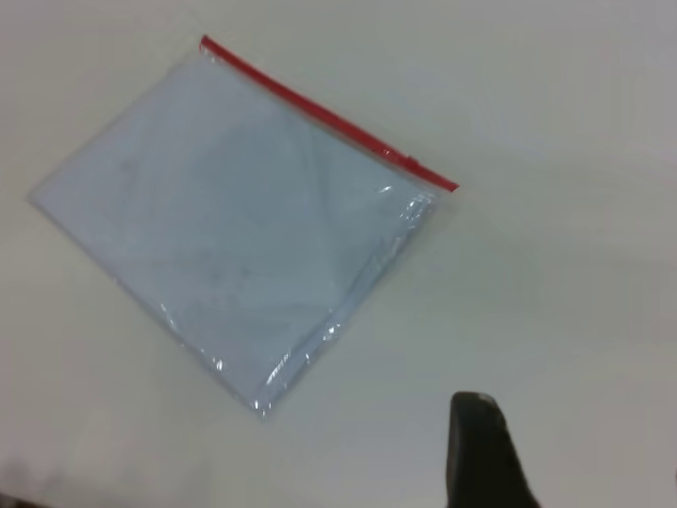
Q: Looking at this photo, would you say the surface at (225, 72) is nearer to the camera than the surface at (237, 336)? Answer yes or no.
A: no
Q: Looking at this photo, would you say the bag at pixel (230, 224) is nearer to the camera than the surface at (521, 473)? Answer yes or no.
A: no
Q: Looking at this photo, would you say the surface at (232, 165) is nearer to the camera than the surface at (182, 411)? Answer yes or no.
A: no
Q: Looking at this photo, would you say the surface at (144, 193) is nearer to the camera than the surface at (463, 313)? Answer yes or no.
A: no
